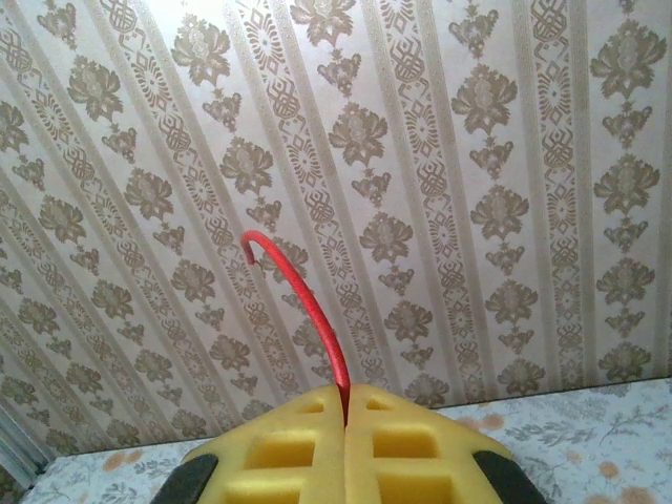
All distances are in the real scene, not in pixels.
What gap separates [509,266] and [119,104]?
0.519 metres

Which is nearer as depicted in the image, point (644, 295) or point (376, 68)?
point (376, 68)

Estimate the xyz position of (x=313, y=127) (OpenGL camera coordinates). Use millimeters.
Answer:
(-29, 142, -471)

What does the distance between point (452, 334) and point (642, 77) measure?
373 millimetres

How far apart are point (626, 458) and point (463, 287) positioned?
27.5 centimetres

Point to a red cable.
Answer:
(316,305)

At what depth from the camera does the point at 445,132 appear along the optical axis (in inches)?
18.08

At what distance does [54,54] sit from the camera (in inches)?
18.06

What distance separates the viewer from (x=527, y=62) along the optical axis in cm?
41.8

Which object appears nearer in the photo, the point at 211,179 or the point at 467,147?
the point at 467,147

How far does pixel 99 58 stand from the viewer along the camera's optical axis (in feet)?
1.499

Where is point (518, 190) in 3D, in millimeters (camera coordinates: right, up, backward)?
(211, 72, -481)

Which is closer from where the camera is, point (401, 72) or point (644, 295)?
point (401, 72)

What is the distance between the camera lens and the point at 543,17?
0.399 metres

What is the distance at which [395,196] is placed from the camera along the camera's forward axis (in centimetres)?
50.0

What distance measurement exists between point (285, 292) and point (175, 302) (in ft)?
0.554

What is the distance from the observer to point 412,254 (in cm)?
53.3

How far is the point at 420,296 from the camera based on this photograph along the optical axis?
0.561 metres
